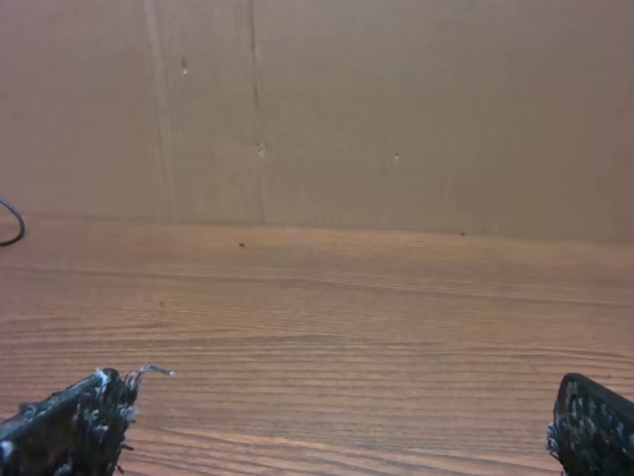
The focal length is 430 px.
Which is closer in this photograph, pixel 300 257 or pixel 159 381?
pixel 159 381

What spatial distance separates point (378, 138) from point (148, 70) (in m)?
0.33

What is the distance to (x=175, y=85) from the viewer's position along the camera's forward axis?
1.991 feet

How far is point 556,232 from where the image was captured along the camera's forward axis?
592mm

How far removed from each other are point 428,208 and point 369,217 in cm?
8.8

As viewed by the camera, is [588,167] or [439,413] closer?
[439,413]

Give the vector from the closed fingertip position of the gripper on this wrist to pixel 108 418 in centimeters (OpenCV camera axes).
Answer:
(-5.0, 0.3, -0.3)

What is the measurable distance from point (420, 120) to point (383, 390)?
367 mm

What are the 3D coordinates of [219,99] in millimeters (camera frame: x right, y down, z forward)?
(-133, -191, 604)

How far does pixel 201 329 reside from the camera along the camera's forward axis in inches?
16.99

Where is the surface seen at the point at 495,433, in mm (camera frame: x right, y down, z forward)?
(131, 143, 304)

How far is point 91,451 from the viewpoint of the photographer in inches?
3.39

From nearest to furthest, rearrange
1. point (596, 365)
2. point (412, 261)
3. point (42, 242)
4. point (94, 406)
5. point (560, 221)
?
point (94, 406) < point (596, 365) < point (412, 261) < point (560, 221) < point (42, 242)

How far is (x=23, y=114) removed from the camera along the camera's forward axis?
0.66 metres

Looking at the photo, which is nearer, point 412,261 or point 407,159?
point 412,261

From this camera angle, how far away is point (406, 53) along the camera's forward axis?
0.54 meters

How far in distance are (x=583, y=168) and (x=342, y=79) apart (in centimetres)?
34.6

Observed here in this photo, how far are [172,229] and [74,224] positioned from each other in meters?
0.16

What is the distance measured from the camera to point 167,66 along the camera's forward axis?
0.60 meters

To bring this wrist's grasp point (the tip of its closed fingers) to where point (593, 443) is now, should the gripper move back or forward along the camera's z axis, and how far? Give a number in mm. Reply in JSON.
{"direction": "back", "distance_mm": 18}

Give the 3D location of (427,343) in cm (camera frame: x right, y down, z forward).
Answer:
(10.5, 10.0, 40.0)

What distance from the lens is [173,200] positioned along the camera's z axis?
26.59 inches

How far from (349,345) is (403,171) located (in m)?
0.29

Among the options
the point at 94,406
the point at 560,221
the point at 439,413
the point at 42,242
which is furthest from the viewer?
the point at 42,242

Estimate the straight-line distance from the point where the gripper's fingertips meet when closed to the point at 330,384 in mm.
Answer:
277

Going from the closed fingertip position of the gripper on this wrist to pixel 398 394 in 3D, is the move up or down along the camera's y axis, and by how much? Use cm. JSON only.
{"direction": "down", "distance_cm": 9.2}

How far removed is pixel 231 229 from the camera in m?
0.66
